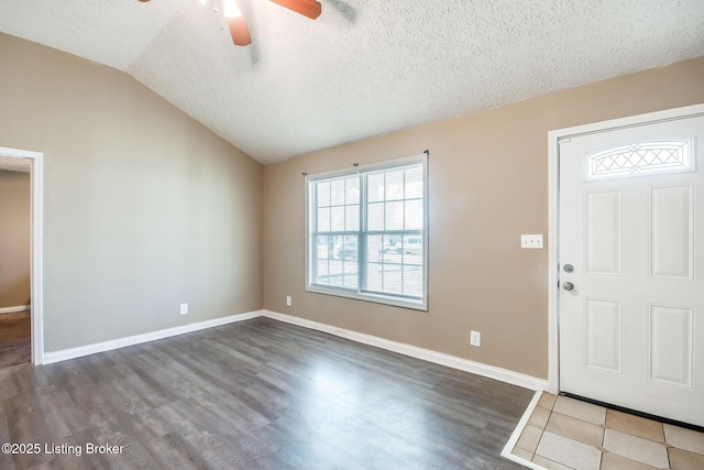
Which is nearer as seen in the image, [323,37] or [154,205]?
[323,37]

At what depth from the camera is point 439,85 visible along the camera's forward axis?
2.76m

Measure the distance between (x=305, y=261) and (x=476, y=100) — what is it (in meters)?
2.88

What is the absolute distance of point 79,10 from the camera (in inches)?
108

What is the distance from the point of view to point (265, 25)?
265 cm

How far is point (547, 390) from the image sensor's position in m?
2.56

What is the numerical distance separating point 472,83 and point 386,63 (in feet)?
2.42

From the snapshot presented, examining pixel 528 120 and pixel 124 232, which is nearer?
pixel 528 120

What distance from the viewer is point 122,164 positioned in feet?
11.9

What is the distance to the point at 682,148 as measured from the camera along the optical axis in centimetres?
211

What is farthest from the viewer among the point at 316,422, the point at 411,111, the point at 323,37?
the point at 411,111

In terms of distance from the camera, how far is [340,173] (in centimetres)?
408

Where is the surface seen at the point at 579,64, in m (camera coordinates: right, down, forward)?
(1.63, -1.22, 2.28)

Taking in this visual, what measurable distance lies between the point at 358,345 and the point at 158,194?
3.04 m

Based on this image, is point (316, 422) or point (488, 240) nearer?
point (316, 422)

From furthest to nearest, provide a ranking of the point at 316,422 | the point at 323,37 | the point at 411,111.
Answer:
the point at 411,111 > the point at 323,37 > the point at 316,422

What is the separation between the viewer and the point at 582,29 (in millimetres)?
2049

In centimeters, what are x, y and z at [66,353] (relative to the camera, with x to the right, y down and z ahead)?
(-292, 122, 326)

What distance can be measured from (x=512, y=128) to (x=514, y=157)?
26cm

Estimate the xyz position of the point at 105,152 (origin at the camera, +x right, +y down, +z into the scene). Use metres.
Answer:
(-2.73, -0.91, 3.52)

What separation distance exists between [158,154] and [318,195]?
2.04m

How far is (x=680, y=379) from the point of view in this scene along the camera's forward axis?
2.11 meters

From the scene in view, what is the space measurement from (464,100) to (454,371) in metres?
2.48
